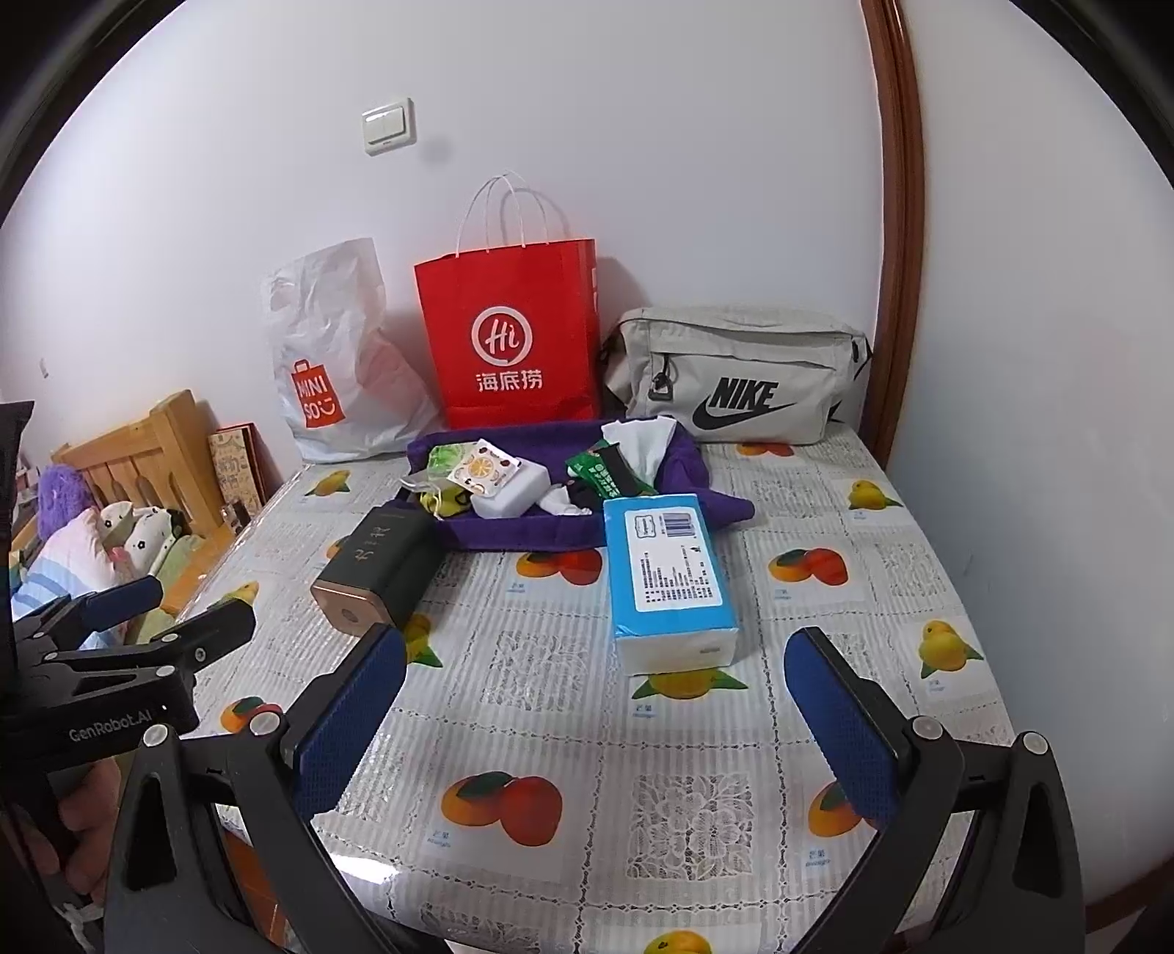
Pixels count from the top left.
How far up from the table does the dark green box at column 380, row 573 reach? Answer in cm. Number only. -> 6.3
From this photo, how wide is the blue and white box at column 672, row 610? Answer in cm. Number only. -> 8.7
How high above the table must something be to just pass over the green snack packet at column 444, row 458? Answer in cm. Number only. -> 6.5
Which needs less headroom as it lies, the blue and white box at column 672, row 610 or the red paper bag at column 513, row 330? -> blue and white box
